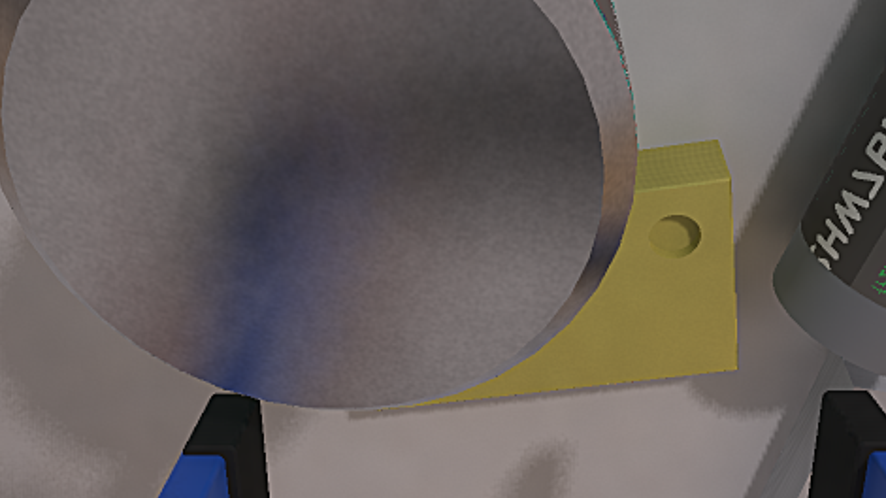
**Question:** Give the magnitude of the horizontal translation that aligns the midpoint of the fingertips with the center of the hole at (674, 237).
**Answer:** 31 mm

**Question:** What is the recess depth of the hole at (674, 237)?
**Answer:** 3 mm

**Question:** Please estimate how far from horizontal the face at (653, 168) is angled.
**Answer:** 90 degrees

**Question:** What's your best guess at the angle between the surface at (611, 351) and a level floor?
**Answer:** 0 degrees

